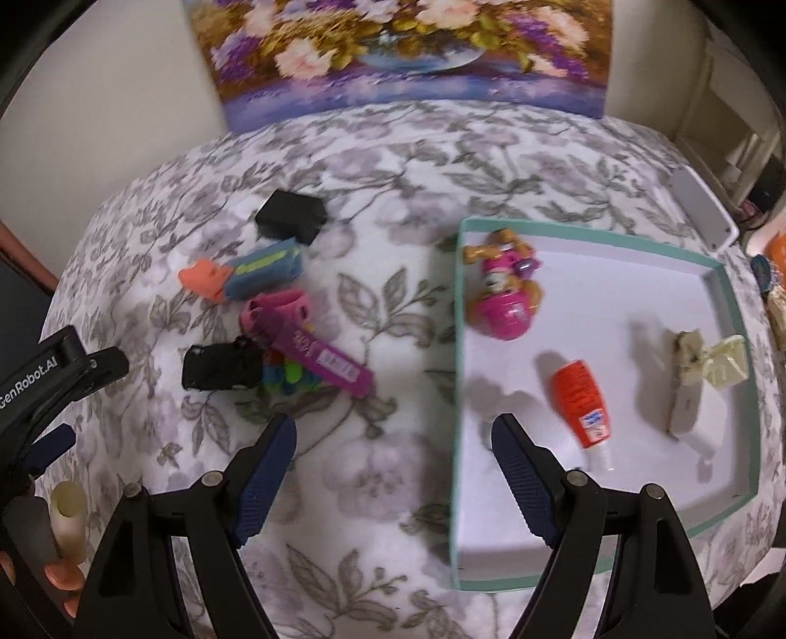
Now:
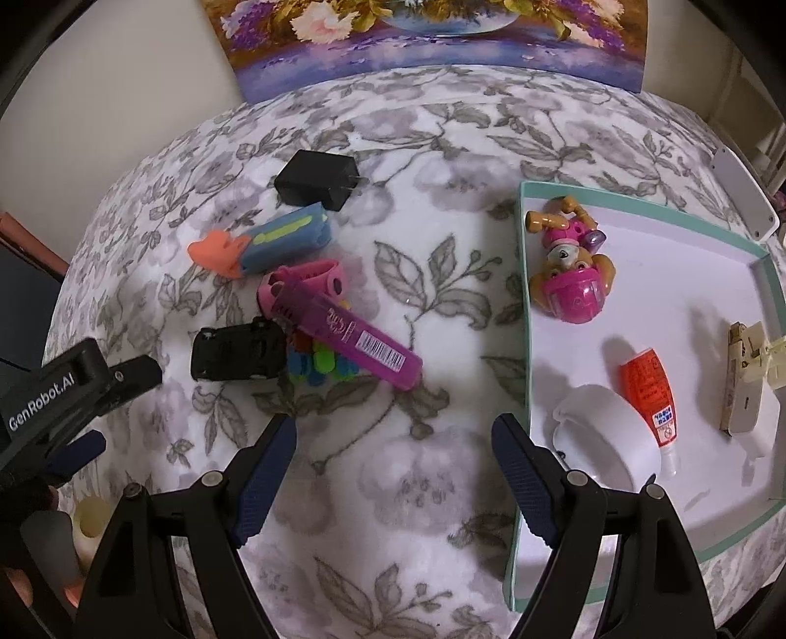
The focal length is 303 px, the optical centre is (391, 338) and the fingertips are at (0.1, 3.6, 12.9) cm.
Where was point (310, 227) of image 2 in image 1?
[284, 261]
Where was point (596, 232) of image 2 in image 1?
[528, 260]
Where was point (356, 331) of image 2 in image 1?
[318, 349]
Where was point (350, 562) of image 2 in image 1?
[317, 548]
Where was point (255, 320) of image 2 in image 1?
[237, 340]
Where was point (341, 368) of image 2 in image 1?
[307, 380]
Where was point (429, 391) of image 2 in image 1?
[380, 398]
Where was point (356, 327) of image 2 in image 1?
[318, 346]
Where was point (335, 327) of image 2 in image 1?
[301, 346]
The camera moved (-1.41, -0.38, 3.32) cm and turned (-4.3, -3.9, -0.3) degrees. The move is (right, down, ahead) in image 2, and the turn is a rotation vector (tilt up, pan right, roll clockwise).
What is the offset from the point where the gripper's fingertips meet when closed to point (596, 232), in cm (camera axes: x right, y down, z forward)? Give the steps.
Match in image 1: (528, 260)
Lens distortion: too large to triangulate
Depth ≈ 13.2 cm
Right of the camera ≈ 11.3 cm
Down from the camera ≈ -5.9 cm
Offset = (right, down, depth) - fingertips = (11.3, -5.9, 13.2) - (0.1, 3.6, 12.9) = (11.2, -9.5, 0.3) cm
Would the fingertips close on that exact spot? no
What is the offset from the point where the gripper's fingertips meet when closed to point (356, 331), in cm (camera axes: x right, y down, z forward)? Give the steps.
Match in image 1: (318, 349)
Lens distortion: too large to triangulate
Depth ≈ 13.9 cm
Right of the camera = (x - centre x) * depth / focal length = (356 - 391) * 13.9 / 303 = -1.6 cm
Down from the camera = (y - centre y) * depth / focal length = (331 - 338) * 13.9 / 303 = -0.3 cm
Offset = (right, down, depth) - fingertips = (-1.6, -0.3, 13.9) - (0.1, 3.6, 12.9) = (-1.7, -3.9, 1.0) cm
Would the fingertips close on that exact spot? no
